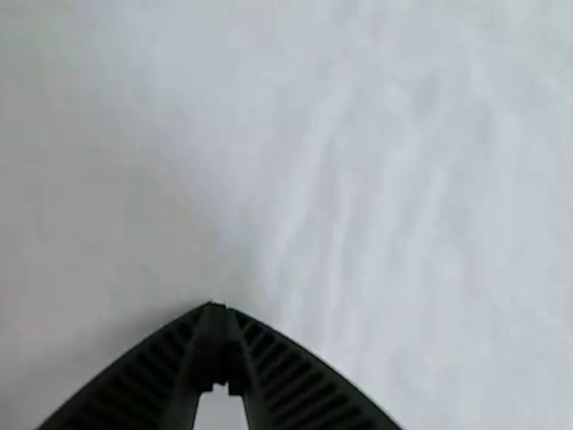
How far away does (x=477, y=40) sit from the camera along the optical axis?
0.159 m

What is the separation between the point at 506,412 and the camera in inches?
6.64

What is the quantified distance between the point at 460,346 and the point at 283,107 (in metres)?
0.088

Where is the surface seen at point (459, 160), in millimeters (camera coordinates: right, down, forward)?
(49, -15, 161)

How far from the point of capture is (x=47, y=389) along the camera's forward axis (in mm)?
141

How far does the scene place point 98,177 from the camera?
13.7 centimetres

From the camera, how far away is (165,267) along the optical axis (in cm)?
14.3

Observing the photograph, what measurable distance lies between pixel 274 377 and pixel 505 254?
91 mm

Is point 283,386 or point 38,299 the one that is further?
point 38,299

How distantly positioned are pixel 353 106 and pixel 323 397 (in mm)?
85

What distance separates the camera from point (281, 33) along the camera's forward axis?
0.472 ft

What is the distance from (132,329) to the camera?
14.2 cm

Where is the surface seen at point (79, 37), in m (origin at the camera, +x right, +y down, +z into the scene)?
(-0.050, -0.043, 0.133)

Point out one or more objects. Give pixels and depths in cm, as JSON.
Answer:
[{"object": "white tablecloth", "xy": [415, 135], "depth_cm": 16.0}]

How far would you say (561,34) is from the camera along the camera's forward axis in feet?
0.529

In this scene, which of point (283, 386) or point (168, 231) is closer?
point (283, 386)

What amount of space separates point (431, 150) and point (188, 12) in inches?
3.00
